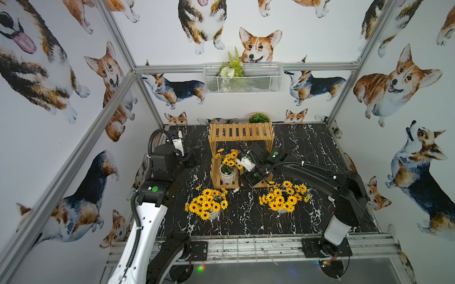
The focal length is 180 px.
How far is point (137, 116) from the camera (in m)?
0.95
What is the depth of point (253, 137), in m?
0.80
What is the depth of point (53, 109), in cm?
52.8
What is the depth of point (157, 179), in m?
0.52
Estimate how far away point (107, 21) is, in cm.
75.5
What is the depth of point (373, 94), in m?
0.89
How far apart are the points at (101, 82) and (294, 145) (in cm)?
104.0
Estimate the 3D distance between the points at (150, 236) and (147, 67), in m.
0.83
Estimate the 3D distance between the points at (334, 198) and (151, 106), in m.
1.09
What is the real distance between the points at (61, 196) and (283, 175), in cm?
66.2
